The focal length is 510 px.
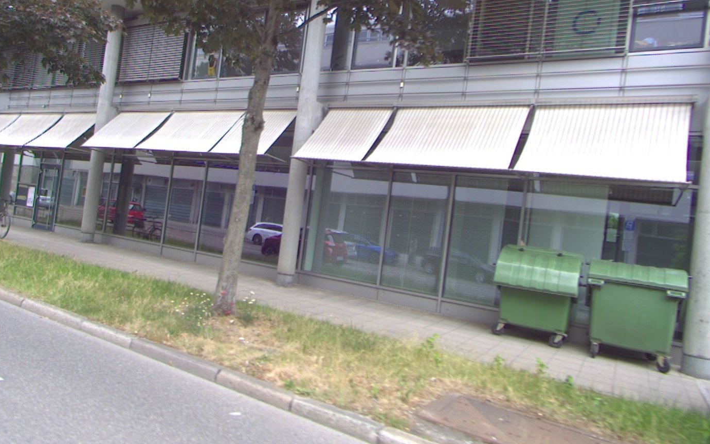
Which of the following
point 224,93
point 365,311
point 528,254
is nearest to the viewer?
point 528,254

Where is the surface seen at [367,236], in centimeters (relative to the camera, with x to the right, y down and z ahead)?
(26, 33, 1156)

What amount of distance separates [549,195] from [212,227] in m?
17.1

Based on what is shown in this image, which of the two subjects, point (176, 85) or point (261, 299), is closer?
point (261, 299)

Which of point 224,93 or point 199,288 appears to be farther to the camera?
point 224,93

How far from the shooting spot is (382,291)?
35.6 feet

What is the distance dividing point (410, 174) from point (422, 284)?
230cm

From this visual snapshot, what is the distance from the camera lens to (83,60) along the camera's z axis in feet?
33.5

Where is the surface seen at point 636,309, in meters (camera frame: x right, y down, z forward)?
(4.13, 1.25, 7.87)

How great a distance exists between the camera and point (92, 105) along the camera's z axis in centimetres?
1611

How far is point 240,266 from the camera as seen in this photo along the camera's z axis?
6.85 metres

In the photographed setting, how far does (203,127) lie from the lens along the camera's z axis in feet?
41.9

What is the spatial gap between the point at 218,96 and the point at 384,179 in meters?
5.33

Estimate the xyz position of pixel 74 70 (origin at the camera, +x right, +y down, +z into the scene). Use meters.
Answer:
(-6.33, -3.28, 10.98)

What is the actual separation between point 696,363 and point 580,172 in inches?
121

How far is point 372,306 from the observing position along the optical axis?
33.0 ft

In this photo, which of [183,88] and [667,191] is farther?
[183,88]

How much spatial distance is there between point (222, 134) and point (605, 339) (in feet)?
29.7

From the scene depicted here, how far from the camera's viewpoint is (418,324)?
8.88 meters

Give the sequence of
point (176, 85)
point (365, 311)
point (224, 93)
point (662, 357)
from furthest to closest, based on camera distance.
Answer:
point (176, 85) > point (224, 93) > point (365, 311) > point (662, 357)

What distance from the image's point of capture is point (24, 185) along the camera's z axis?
1773 centimetres

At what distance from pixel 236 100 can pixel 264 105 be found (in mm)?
6610

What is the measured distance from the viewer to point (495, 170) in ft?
28.1
